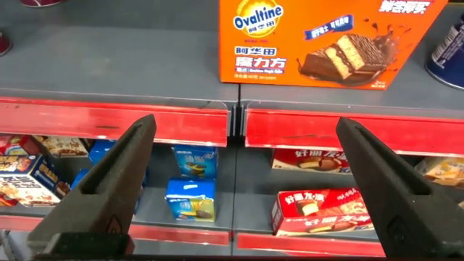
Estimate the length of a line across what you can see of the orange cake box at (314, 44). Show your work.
Physical span ≈ 17.3 cm
Edge pixels: (220, 44), (416, 44)
Span in pixels = 416 − 220 = 196 px
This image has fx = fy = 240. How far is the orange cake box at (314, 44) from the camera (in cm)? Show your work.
Depth = focal length × physical span / span in pixels = 240 × 17.3 / 196 = 21.2 cm
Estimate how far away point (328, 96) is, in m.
0.24
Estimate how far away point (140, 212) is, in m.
0.56
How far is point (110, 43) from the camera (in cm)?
30.4
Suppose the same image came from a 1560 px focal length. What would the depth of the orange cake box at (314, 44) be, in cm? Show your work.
Depth = focal length × physical span / span in pixels = 1560 × 17.3 / 196 = 137.7 cm
